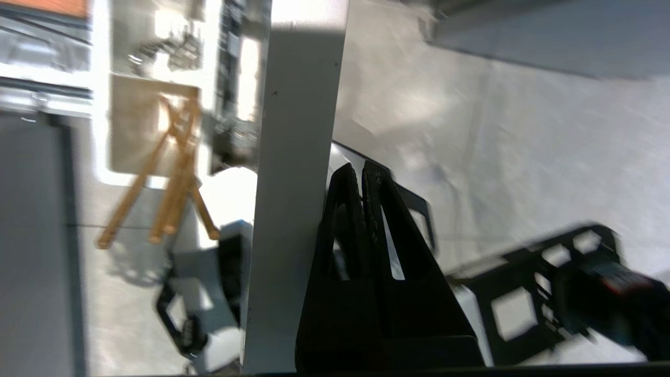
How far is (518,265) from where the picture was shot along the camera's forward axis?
0.42 metres

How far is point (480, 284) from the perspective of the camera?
403mm
